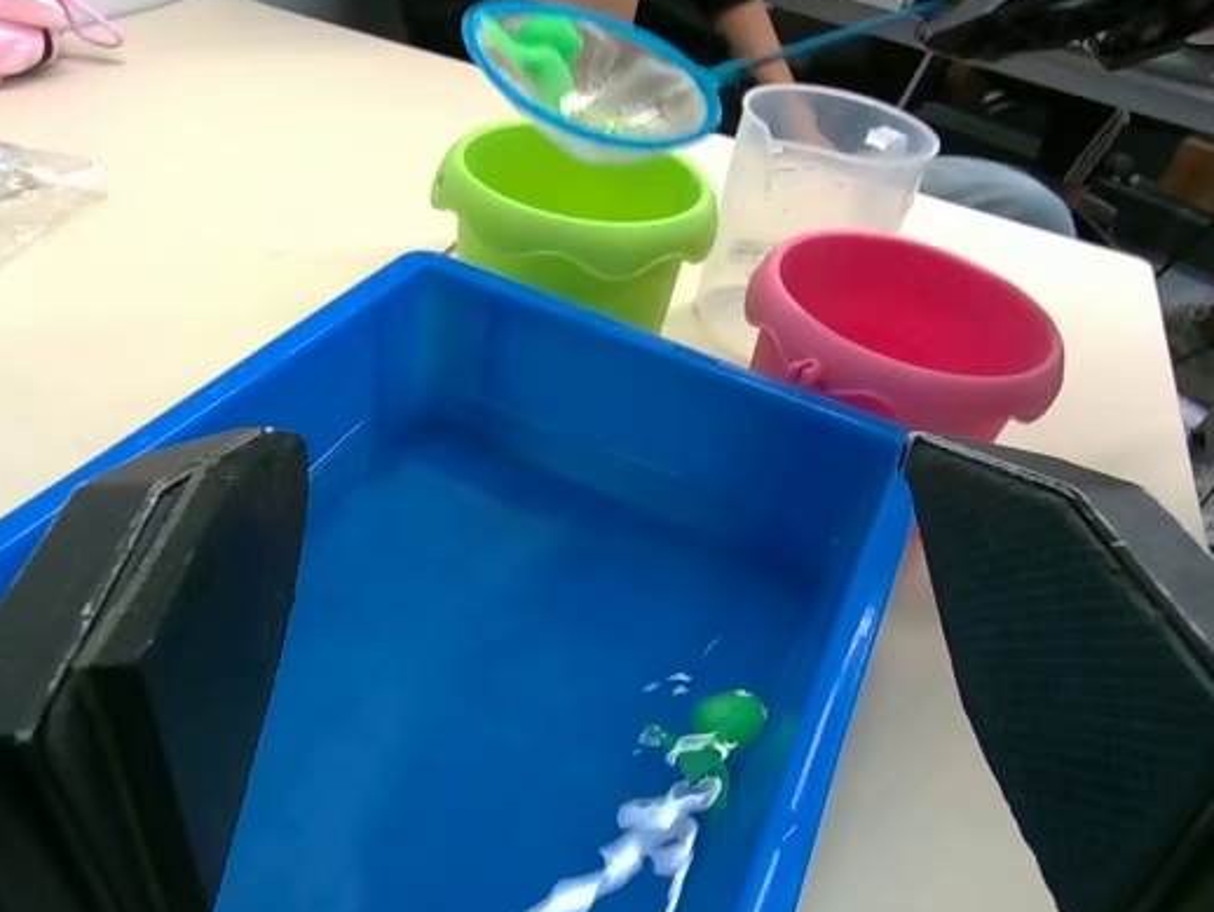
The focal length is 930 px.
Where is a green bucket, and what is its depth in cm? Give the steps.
Location: (601, 237)
Edges: (444, 162), (701, 258)
Apparent span = √((701 − 444)² + (258 − 162)²) = 274 px
Actual span ≈ 10.8 cm
Depth = focal length × actual span ÷ apparent span = 930 × 10.8 ÷ 274 = 36.7 cm
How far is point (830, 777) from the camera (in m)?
0.20
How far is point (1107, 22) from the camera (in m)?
0.30
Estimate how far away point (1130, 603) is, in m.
0.06
